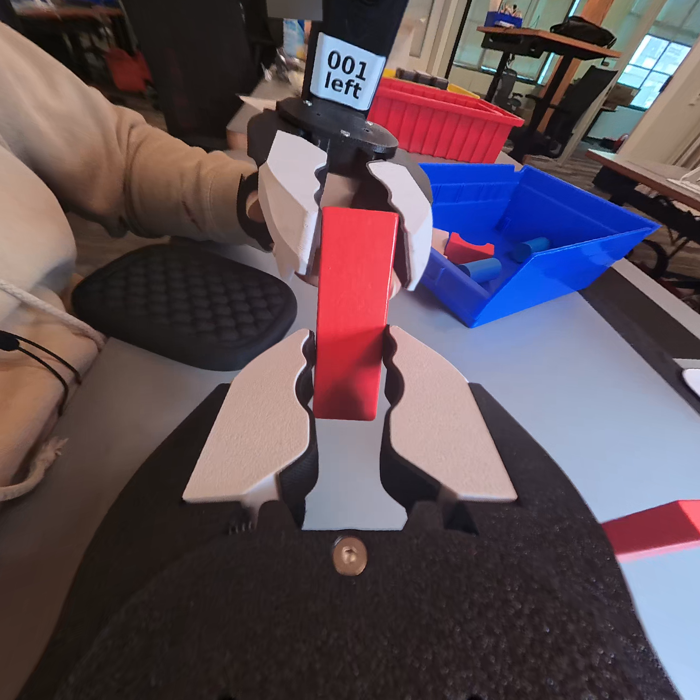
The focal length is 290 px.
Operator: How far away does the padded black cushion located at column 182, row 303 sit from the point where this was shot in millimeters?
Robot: 256 mm
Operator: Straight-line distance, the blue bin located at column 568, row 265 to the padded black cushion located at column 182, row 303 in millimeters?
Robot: 385 mm
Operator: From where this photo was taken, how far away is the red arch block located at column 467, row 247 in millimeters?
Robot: 397 mm
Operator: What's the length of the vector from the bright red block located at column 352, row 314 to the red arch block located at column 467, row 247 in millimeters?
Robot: 341 mm
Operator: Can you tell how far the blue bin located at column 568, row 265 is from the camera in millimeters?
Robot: 311 mm
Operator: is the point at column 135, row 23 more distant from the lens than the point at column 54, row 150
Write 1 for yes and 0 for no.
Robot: 1
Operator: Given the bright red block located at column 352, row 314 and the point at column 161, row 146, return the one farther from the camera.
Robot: The point at column 161, row 146
